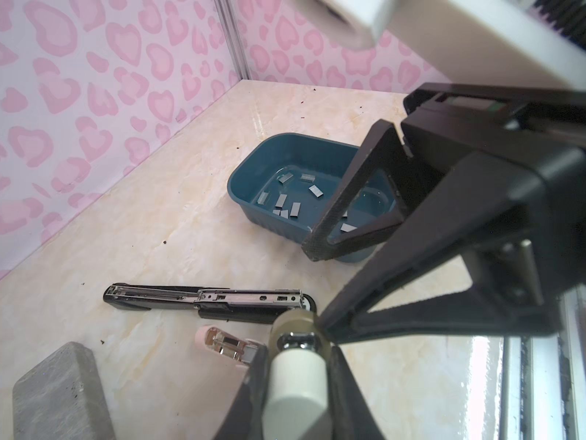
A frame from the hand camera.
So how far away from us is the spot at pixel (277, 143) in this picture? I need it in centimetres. Estimated at 43.8 centimetres.
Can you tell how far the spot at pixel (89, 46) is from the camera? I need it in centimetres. Roughly 48.1 centimetres.
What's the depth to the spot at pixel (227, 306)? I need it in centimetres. It's roughly 30.3 centimetres from the lens.
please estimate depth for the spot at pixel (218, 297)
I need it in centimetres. About 30.9 centimetres from the camera.
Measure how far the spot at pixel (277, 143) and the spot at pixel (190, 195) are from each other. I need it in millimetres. Around 195 millimetres.
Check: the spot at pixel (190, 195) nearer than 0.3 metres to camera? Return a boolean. false
